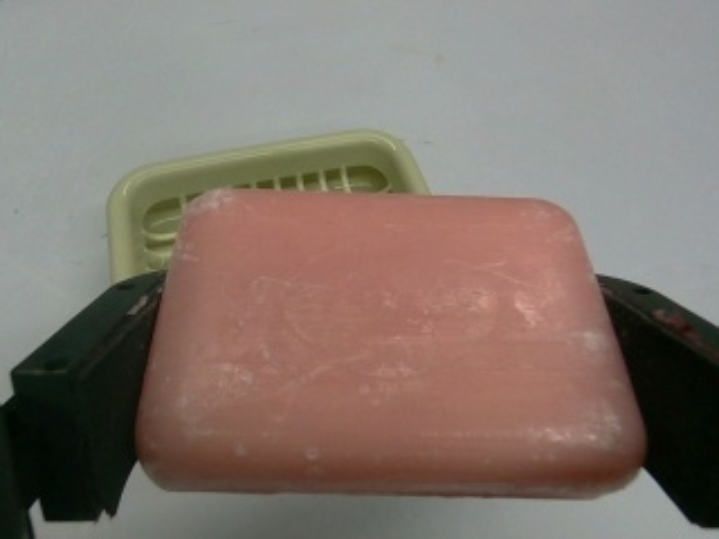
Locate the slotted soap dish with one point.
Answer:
(277, 185)

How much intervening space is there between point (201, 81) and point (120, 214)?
0.385ft

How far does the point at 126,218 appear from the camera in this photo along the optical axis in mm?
174

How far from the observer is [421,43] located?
29.2 cm

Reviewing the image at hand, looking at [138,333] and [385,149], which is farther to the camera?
[385,149]

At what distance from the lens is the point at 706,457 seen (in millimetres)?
69

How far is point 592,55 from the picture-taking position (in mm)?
303

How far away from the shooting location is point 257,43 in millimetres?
278

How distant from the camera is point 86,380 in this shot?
6.0 centimetres

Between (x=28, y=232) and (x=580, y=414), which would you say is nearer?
(x=580, y=414)

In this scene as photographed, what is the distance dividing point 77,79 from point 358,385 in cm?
26.2

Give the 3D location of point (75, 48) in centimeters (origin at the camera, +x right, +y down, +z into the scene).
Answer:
(-15.9, -12.4, 26.1)

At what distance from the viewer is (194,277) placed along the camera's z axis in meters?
0.078

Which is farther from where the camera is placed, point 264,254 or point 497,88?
point 497,88

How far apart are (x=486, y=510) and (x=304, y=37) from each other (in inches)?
10.23

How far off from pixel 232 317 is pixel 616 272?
0.199 meters

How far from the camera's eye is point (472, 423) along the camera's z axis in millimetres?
69

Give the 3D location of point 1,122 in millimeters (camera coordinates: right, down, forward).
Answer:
(-178, -73, 229)
